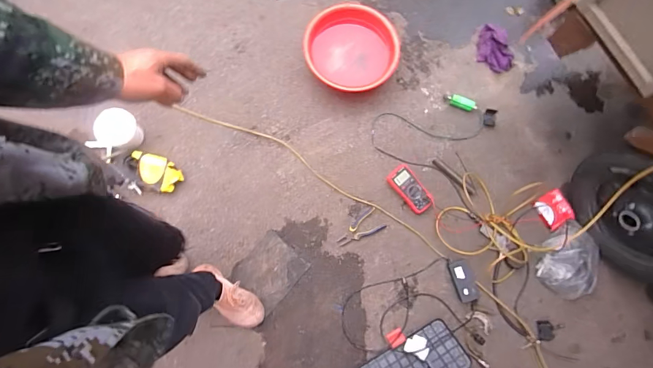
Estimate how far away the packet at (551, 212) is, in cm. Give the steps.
Opposite edges: (544, 193), (563, 223)
Real span ≈ 13.5 cm
Span in pixels = √((563 − 544)² + (223 − 193)²) = 36 px
Focal length ≈ 360 px
Distance = focal length × real span / span in pixels = 360 × 13.5 / 36 = 135.0 cm
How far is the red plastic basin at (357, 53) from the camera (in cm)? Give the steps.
Opposite edges: (302, 47), (400, 47)
Real span ≈ 39.4 cm
Span in pixels = 400 − 302 = 98 px
Distance = focal length × real span / span in pixels = 360 × 39.4 / 98 = 144.7 cm
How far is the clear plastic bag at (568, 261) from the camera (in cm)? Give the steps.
Opposite edges: (567, 221), (567, 299)
Real span ≈ 28.3 cm
Span in pixels = 299 − 221 = 78 px
Distance = focal length × real span / span in pixels = 360 × 28.3 / 78 = 130.6 cm
